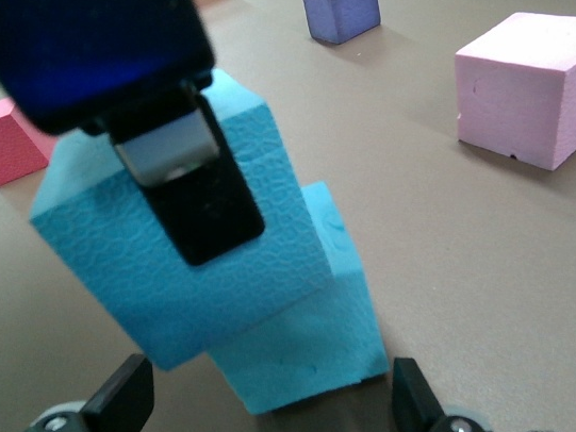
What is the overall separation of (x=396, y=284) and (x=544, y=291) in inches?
2.59

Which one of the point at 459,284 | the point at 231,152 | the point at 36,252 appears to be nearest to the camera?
the point at 231,152

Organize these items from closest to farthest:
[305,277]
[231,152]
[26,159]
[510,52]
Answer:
[231,152] < [305,277] < [510,52] < [26,159]

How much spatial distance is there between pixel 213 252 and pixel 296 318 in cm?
4.7

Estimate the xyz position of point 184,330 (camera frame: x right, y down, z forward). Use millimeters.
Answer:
(-29, 33, 119)

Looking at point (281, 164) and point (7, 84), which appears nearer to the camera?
point (7, 84)

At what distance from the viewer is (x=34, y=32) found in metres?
0.07

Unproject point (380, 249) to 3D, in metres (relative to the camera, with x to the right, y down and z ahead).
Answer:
(0.051, 0.018, 0.224)

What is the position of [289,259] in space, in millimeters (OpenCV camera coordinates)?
(0, 12, 116)

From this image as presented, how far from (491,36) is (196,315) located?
229 millimetres

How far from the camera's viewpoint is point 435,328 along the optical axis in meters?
0.18

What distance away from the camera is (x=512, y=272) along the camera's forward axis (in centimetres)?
19.0

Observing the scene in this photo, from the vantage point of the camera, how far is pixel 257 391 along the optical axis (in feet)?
0.51

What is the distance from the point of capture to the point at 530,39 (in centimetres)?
22.0

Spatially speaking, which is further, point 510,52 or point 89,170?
point 510,52

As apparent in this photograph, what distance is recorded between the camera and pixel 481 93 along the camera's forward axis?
23.5cm

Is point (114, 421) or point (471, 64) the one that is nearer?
point (114, 421)

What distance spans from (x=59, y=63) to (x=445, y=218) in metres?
0.20

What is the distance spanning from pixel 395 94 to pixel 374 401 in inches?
10.07

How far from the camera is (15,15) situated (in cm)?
6.3

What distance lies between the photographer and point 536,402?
0.15 meters

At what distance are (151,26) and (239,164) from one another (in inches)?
1.50

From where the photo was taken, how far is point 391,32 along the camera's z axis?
1.436 feet
